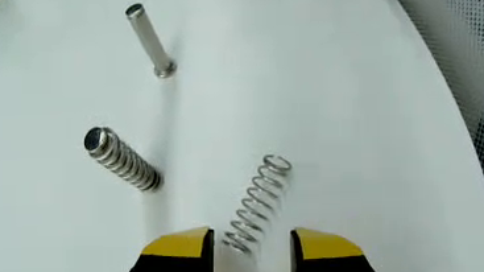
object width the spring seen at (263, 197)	1.7 cm
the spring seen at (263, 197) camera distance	14.1 cm
